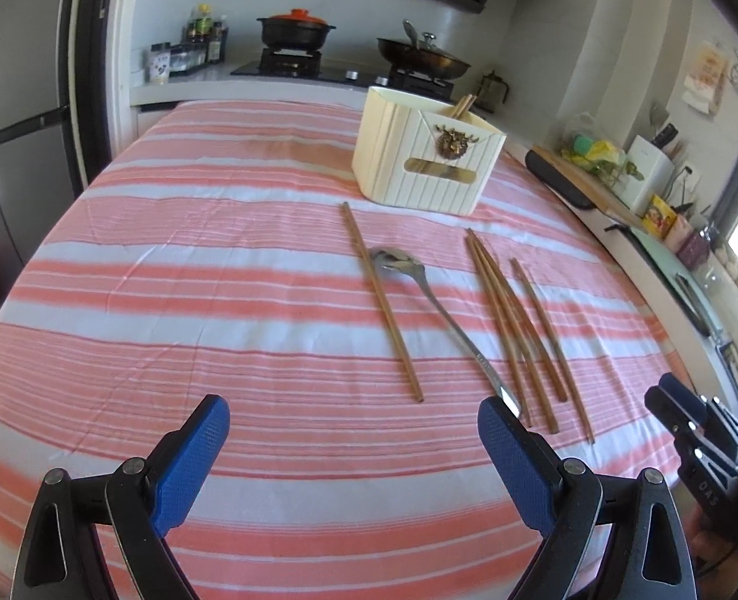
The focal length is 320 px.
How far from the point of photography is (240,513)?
0.412 ft

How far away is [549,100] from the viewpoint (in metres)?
0.84

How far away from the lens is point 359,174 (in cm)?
39.0

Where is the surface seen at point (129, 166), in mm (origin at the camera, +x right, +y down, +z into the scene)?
(-325, -188, 321)

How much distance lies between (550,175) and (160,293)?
79.4cm

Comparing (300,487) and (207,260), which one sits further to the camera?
(207,260)

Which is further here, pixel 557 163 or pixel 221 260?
pixel 557 163

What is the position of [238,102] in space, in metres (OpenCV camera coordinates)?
(-0.293, -0.459, 0.591)

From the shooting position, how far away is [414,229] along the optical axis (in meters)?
0.34

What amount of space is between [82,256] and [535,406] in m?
0.42

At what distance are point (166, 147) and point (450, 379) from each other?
49.4cm

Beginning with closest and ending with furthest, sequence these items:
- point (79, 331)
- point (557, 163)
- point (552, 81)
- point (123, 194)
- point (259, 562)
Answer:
1. point (259, 562)
2. point (79, 331)
3. point (123, 194)
4. point (557, 163)
5. point (552, 81)

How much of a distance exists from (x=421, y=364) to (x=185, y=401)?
0.525 feet

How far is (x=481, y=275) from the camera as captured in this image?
320 millimetres

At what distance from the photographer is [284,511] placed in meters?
0.13

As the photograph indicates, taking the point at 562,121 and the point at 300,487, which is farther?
the point at 562,121

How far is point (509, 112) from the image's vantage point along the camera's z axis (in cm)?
104.7

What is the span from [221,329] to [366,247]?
16.0 cm

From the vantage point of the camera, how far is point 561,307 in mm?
328

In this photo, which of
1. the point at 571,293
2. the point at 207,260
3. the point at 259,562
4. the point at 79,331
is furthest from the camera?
the point at 571,293

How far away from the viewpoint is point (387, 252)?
12.06 inches

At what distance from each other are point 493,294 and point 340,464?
221mm

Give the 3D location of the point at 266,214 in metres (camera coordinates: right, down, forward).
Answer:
(-0.103, -0.086, 0.303)
